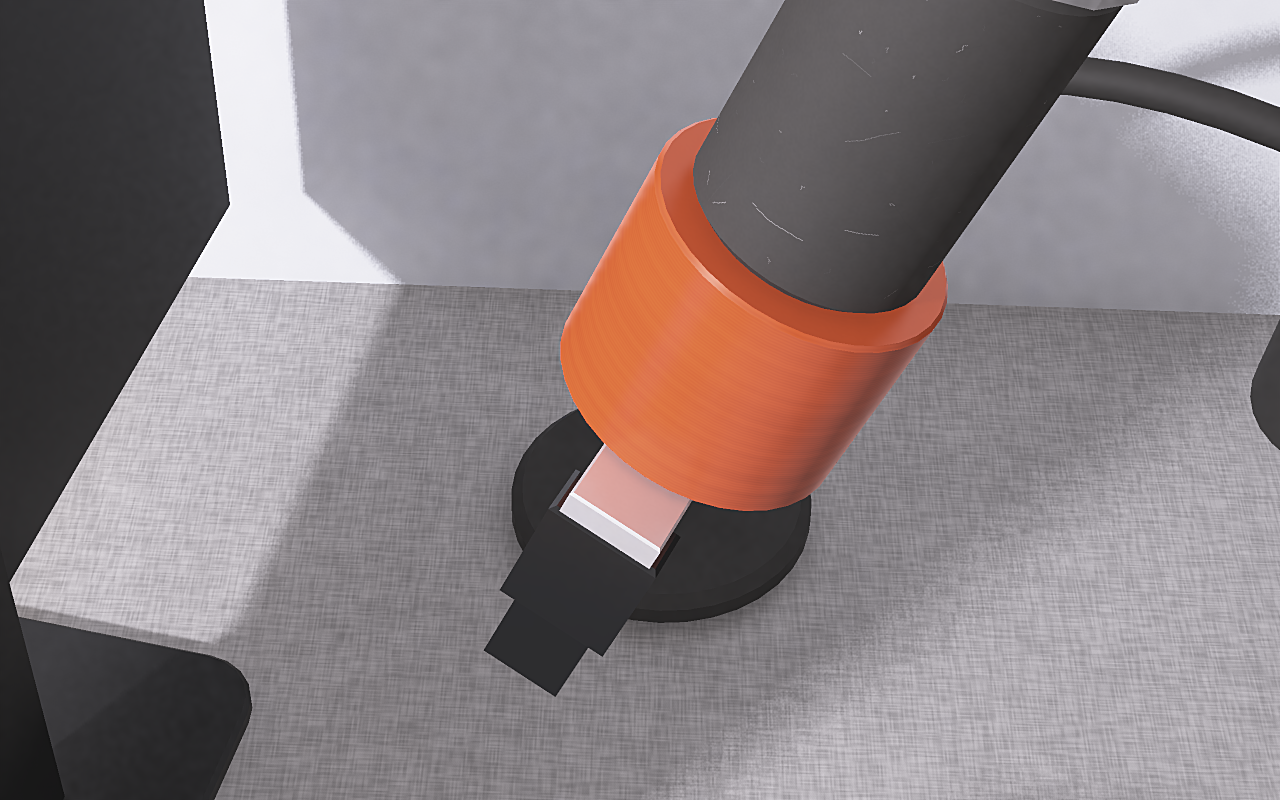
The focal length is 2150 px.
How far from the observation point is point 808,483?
16.32 inches

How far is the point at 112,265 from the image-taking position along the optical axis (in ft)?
2.852

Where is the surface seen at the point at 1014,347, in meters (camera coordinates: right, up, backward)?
(0.186, 0.026, -1.070)

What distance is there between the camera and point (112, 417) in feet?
3.329

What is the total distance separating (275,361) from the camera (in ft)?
3.432

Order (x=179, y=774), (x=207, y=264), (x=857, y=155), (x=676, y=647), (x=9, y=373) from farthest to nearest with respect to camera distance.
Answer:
(x=207, y=264) > (x=676, y=647) > (x=179, y=774) > (x=9, y=373) > (x=857, y=155)

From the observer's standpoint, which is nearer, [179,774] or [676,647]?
[179,774]

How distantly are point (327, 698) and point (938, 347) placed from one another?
35.9 cm

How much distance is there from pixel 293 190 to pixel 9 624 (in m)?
0.341

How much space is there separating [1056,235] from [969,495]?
15.1cm

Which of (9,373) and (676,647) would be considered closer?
(9,373)

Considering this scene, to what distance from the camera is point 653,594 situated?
92.3 centimetres

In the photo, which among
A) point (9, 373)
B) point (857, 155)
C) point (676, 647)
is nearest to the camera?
point (857, 155)

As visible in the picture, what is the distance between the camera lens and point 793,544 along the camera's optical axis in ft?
3.115

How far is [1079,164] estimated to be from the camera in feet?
3.380

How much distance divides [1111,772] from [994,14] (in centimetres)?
60.5

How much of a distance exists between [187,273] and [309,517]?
0.122m

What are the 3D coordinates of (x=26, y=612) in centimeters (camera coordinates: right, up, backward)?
(-26.4, -9.2, -92.7)

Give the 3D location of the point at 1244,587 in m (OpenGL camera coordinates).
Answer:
(0.270, -0.084, -0.960)

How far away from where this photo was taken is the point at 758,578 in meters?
0.934

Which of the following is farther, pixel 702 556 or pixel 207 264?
pixel 207 264

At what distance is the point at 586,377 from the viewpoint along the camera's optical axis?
16.06 inches

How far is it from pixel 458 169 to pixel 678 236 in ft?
2.195
